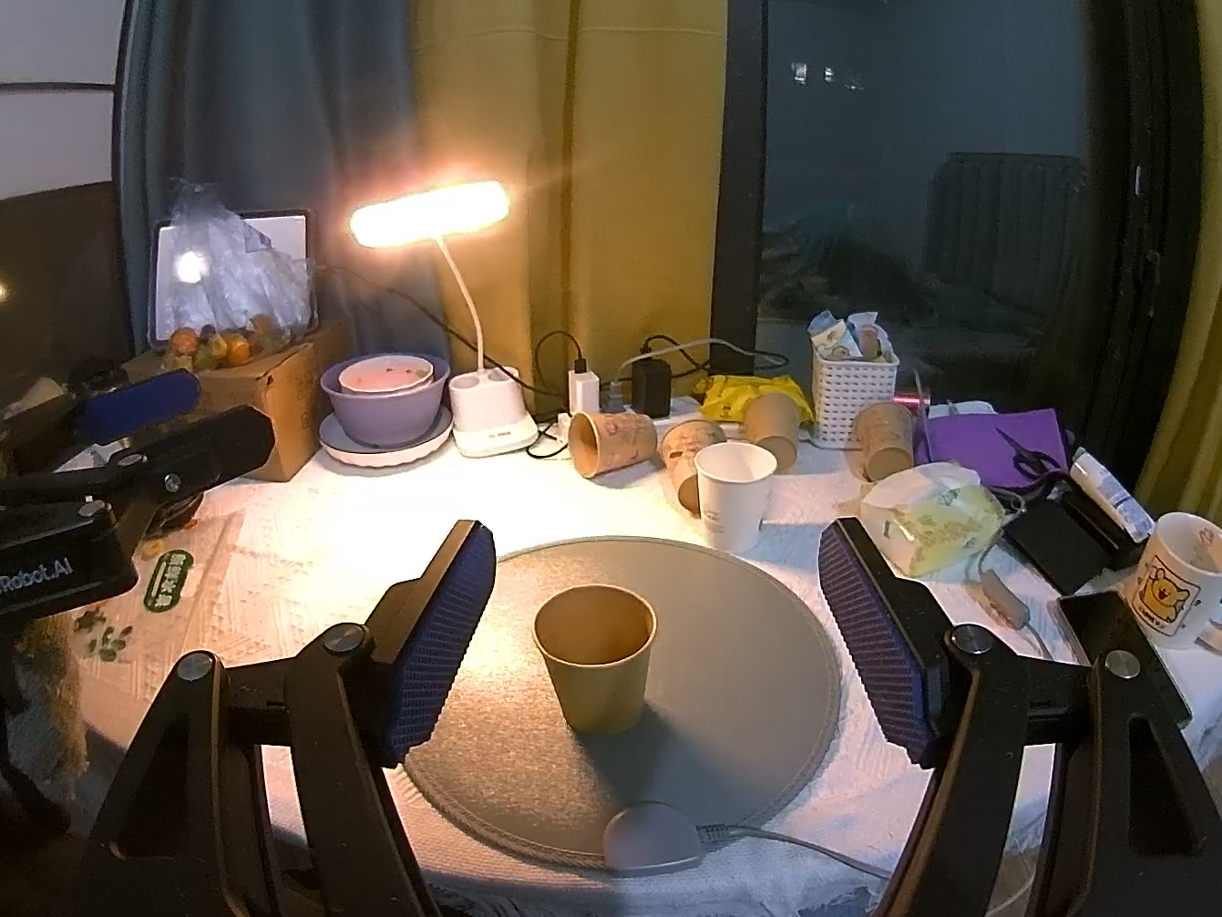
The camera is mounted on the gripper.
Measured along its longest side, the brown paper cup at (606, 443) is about ten centimetres.
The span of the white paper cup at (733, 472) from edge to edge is six centimetres.
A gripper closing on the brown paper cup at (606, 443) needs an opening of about six centimetres.
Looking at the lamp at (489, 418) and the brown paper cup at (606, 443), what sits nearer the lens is the brown paper cup.
